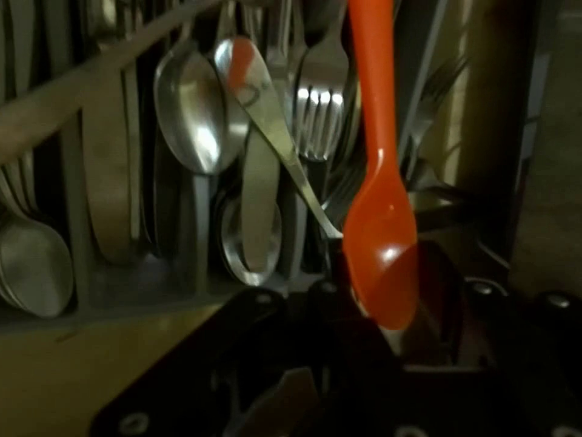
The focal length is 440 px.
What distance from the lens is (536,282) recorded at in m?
0.321

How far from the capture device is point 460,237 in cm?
39.5

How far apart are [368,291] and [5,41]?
7.62 inches

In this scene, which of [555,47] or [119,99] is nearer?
[119,99]

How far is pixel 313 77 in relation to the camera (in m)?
0.248

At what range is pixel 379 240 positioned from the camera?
165mm

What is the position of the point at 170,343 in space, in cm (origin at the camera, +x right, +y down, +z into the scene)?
(-9.2, 9.6, 34.1)

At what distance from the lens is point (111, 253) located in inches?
10.37

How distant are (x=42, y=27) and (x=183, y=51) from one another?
0.062 m

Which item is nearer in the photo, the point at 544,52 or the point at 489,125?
the point at 544,52

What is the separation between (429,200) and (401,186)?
19.9 cm

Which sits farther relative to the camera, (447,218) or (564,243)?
(447,218)

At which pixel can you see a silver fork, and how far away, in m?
(321, 100), 0.254 m

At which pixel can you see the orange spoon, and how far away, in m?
[380,213], 0.166 m

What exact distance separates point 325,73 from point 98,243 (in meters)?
0.162

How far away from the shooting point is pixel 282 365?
120mm

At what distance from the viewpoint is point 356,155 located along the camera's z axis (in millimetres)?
290

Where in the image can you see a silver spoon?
(190, 115)

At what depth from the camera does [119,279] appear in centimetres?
27.3

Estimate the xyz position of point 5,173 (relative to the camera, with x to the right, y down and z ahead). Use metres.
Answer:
(-0.139, -0.022, 0.219)
